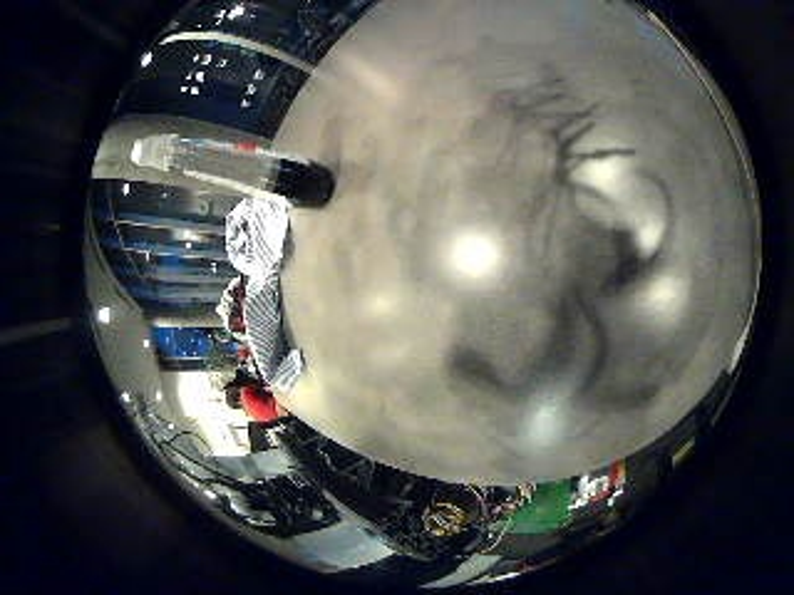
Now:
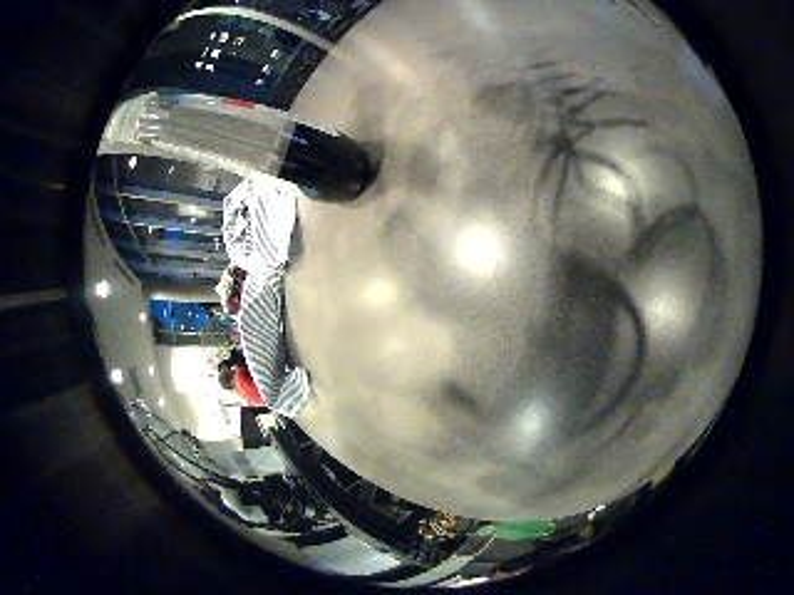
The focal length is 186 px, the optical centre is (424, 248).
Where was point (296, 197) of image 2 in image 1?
[285, 206]
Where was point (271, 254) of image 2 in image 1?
[269, 257]
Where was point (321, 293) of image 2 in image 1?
[307, 277]
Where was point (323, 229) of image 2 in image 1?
[307, 228]
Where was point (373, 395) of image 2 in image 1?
[342, 344]
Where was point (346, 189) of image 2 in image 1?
[318, 196]
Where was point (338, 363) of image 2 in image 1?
[320, 328]
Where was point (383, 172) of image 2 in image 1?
[342, 182]
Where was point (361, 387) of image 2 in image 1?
[335, 342]
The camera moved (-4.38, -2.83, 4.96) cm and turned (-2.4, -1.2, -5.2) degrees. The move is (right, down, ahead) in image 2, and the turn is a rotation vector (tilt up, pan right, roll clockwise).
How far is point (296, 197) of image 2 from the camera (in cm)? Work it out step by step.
Same point in image 1: (285, 206)
Lens distortion: too large to triangulate
Depth by eye ≈ 22.2 cm
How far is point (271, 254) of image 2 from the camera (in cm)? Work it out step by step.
Same point in image 1: (269, 257)
Lens distortion: too large to triangulate
Depth by eye ≈ 21.6 cm
